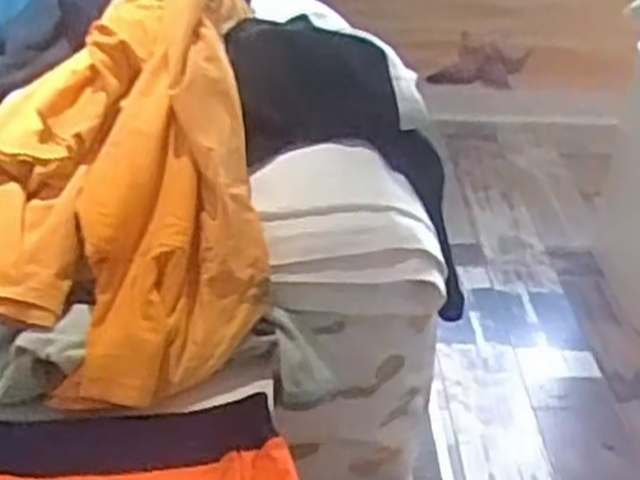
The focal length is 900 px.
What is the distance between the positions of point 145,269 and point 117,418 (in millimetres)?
119

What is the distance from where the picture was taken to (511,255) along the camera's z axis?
2533 millimetres

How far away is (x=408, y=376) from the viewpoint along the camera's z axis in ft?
2.914

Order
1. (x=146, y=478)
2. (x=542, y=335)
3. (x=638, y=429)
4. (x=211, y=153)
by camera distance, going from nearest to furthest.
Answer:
(x=146, y=478)
(x=211, y=153)
(x=638, y=429)
(x=542, y=335)

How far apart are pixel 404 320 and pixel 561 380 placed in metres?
1.298

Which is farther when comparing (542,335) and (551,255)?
(551,255)

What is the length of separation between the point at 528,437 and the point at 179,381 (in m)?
1.298

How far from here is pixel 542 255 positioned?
2.549m

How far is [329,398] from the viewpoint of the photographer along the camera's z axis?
2.754ft

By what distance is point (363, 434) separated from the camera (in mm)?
907

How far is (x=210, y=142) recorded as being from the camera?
76.2 centimetres

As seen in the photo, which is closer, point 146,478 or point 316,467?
point 146,478

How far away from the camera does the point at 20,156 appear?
782mm

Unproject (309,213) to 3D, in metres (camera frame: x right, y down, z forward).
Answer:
(-0.010, -0.023, 0.803)

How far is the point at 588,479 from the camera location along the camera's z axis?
1798 millimetres

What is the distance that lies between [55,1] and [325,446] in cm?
56.3

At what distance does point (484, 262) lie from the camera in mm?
2490

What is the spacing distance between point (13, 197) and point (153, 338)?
0.641 feet

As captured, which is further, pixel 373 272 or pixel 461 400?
pixel 461 400

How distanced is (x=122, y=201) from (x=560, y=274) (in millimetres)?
1919

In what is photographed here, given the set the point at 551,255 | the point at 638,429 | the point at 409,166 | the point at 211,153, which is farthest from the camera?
the point at 551,255

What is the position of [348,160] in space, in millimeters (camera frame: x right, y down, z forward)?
(26, -73, 827)

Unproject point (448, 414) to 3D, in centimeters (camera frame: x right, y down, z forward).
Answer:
(26.9, 36.4, 188.7)
